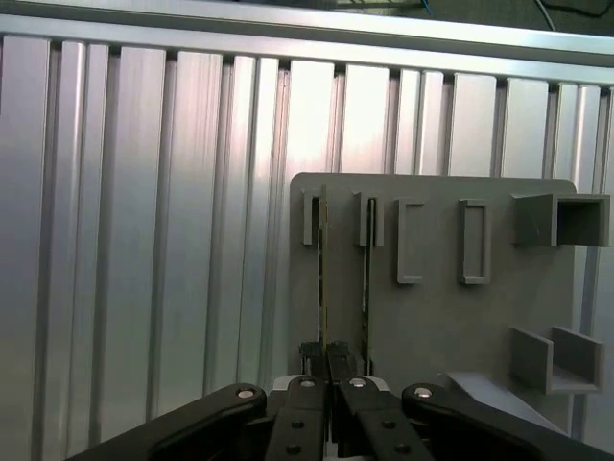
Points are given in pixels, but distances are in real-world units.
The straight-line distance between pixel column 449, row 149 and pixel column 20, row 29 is 30.9 centimetres.
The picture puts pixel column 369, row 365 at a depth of 24.7 centimetres.
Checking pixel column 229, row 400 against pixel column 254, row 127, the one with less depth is pixel column 229, row 400.
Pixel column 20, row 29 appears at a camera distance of 25.7 centimetres.
